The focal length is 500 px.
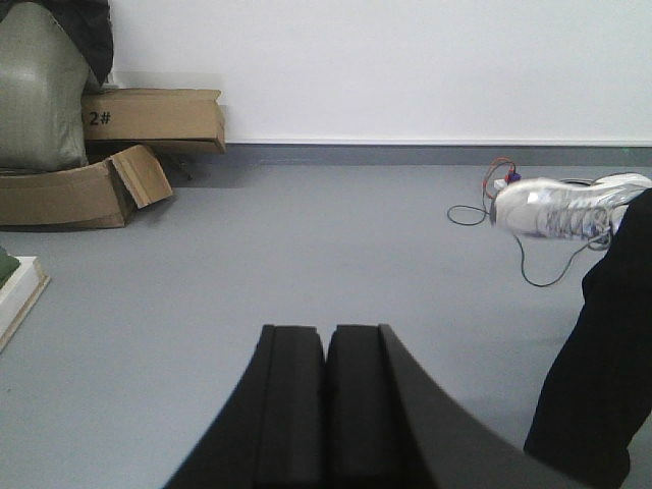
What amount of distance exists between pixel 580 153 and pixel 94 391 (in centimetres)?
216.9

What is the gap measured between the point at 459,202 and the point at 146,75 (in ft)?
4.579

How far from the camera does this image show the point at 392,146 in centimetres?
228.8

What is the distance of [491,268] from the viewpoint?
167.4 centimetres

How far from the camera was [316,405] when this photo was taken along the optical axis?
9.5 centimetres

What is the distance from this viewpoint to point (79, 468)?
105.1 centimetres

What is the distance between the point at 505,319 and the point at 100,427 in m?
1.086

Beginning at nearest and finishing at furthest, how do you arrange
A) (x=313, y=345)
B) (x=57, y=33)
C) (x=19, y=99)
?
(x=313, y=345), (x=19, y=99), (x=57, y=33)

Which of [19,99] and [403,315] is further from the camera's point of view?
[19,99]

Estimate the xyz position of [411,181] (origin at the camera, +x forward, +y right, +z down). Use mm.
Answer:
(2206, 375, -208)

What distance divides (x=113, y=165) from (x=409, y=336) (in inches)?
45.19

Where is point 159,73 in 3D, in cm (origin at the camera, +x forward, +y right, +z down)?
(211.1, -68.8, -64.8)

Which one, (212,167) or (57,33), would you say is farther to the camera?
(212,167)

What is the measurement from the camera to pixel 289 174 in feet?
7.372

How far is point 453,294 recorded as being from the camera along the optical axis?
1.552m

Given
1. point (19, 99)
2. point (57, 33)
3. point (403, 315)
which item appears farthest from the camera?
point (57, 33)

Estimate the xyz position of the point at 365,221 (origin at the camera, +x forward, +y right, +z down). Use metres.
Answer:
(1.911, 0.151, -0.030)

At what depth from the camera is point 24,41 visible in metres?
1.651

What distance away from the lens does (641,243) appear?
0.725 meters

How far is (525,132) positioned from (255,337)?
1.597 meters

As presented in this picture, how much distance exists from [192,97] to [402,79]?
34.16 inches

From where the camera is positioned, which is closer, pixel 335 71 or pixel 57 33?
pixel 57 33

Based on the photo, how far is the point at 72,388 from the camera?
1.224 m
